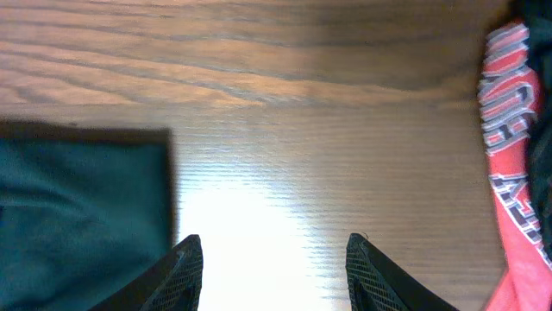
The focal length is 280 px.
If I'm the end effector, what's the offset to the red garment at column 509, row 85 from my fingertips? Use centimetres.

You'd move 17.5 centimetres to the right, 3.2 centimetres up and 13.9 centimetres forward.

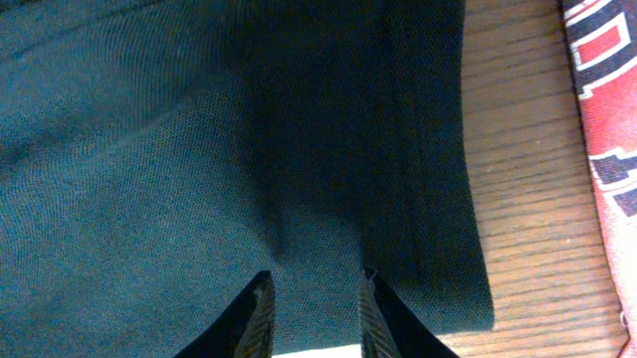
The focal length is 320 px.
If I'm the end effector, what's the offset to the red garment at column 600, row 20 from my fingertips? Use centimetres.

You'd move 7.1 centimetres to the right, 7.4 centimetres up and 1.8 centimetres forward.

